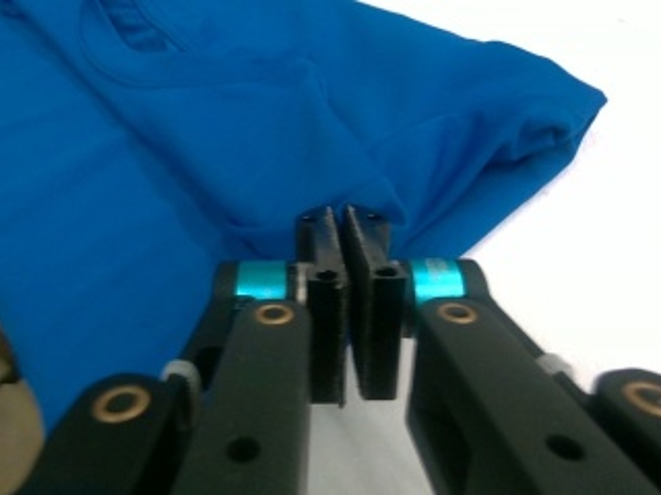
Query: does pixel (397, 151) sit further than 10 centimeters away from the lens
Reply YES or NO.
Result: YES
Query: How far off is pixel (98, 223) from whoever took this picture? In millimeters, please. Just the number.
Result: 155
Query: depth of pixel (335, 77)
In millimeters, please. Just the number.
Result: 188
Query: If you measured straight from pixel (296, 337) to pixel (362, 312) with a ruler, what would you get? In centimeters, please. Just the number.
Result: 2.4
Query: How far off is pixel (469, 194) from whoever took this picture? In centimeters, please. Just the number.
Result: 17.0
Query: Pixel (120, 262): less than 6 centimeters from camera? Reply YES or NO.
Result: NO
